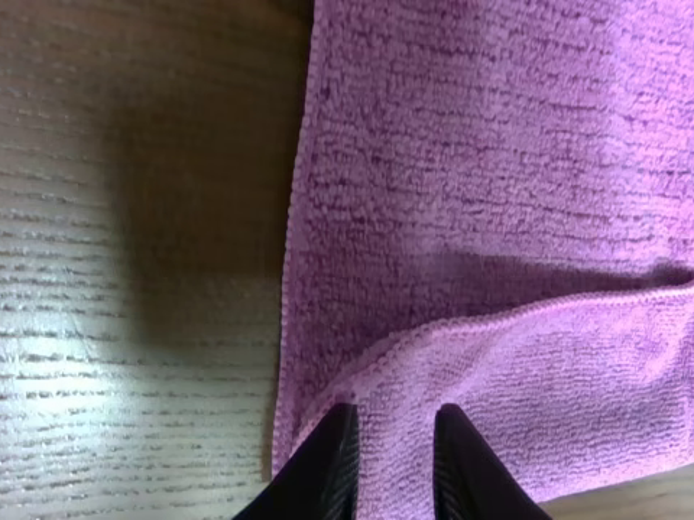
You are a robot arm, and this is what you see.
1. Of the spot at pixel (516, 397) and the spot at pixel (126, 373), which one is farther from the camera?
The spot at pixel (516, 397)
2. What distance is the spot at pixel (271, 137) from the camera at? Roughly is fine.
11 centimetres
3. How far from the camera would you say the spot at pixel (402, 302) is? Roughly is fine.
13 centimetres
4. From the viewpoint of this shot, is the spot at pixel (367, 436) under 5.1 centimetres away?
No
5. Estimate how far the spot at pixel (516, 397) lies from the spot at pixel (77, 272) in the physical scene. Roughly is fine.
12 centimetres
